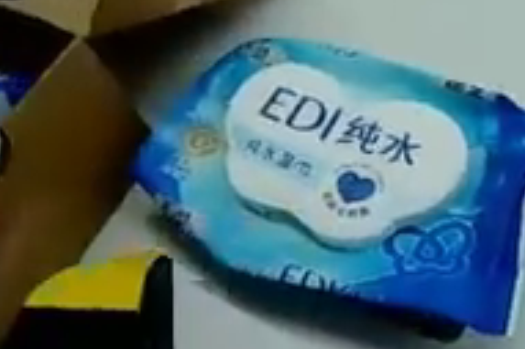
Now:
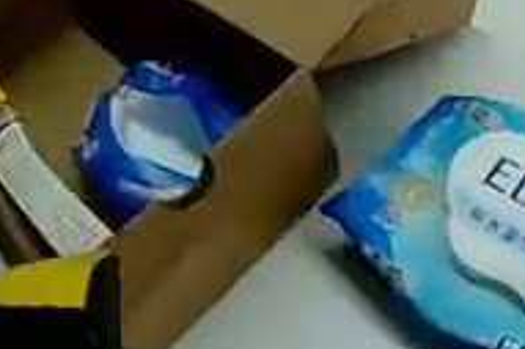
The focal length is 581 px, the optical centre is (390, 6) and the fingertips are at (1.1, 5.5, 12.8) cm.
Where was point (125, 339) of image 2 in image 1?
out of view
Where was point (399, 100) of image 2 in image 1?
[201, 60]
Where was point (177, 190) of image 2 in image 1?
out of view
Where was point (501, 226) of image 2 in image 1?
[277, 153]
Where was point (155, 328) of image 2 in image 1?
out of view
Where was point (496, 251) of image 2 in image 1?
[272, 179]
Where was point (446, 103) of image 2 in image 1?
[235, 50]
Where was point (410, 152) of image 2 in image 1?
[199, 102]
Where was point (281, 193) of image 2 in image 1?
[100, 163]
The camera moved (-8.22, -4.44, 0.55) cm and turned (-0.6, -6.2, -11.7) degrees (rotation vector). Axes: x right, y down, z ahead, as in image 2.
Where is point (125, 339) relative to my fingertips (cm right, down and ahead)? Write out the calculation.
Same point in image 1: out of view, so can't triangulate
Depth by eye: about 21.2 cm
Right of the camera: about -12.1 cm
Down from the camera: about 15.2 cm
Offset = (right, down, depth) - fingertips = (-12.1, 15.2, 21.2) - (1.1, 5.5, 12.8) = (-13.2, 9.7, 8.4) cm
Between the fingers? no
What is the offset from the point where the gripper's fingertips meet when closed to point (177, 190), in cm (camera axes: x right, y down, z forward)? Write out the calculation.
Same point in image 1: out of view, so can't triangulate
Depth by eye: about 24.7 cm
Right of the camera: about -9.9 cm
Down from the camera: about 8.6 cm
Offset = (right, down, depth) - fingertips = (-9.9, 8.6, 24.7) - (1.1, 5.5, 12.8) = (-11.0, 3.1, 11.9) cm
Between the fingers? no
